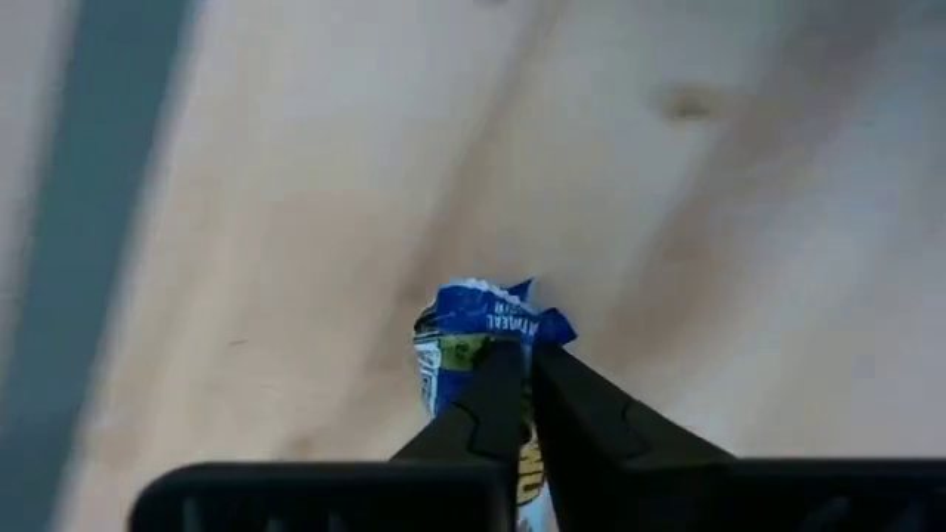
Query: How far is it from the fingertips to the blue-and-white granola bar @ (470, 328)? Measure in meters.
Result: 0.014 m.
